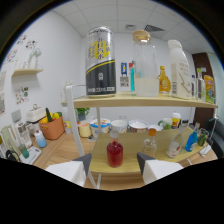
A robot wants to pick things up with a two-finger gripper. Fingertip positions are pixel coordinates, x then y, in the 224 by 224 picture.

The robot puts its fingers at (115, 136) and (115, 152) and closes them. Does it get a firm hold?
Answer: Yes

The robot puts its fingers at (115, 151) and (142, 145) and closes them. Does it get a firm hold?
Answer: No

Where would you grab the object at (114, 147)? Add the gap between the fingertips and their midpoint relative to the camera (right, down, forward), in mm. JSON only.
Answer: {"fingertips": [[103, 141], [125, 147]], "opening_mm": 52, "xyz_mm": [5, 66, 176]}

